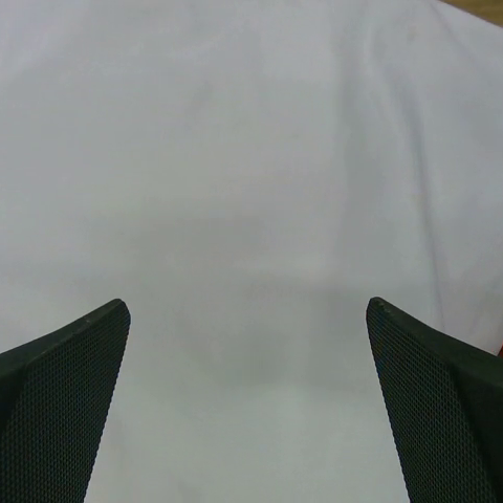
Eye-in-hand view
the cloth at (243,168) forward offset from the jaw tips along the approach axis (centimetres)	14
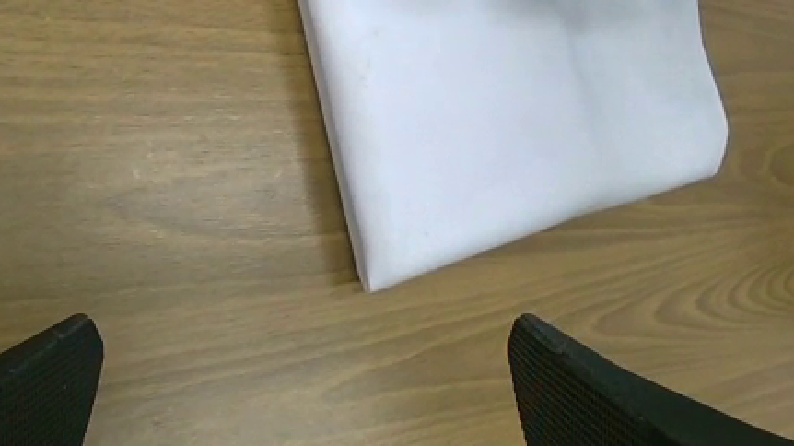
the white cloth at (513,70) forward offset from the jaw tips along the approach axis (centimetres)	14
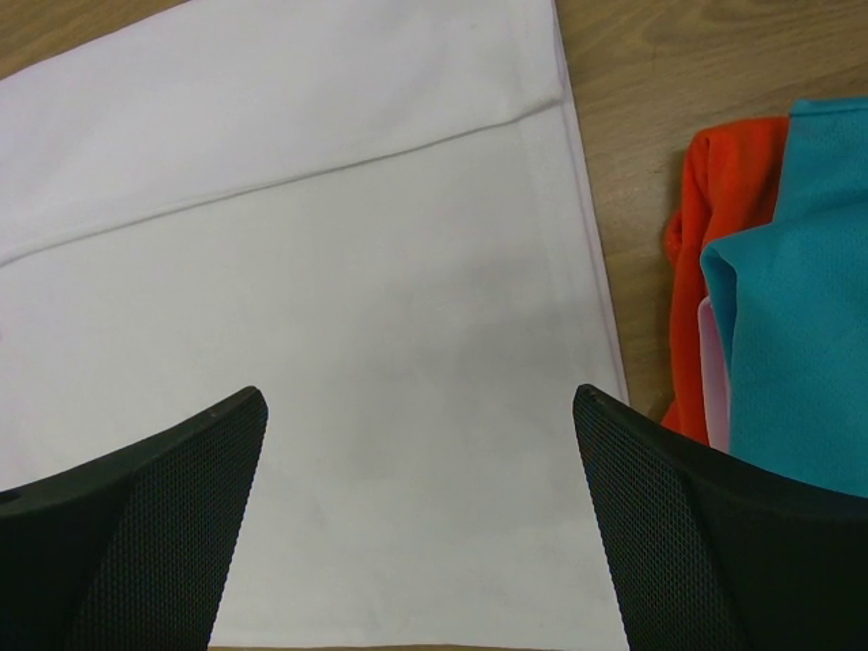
the white cloth at (411,301) forward offset from the jaw tips along the approach axis (centimetres)	9
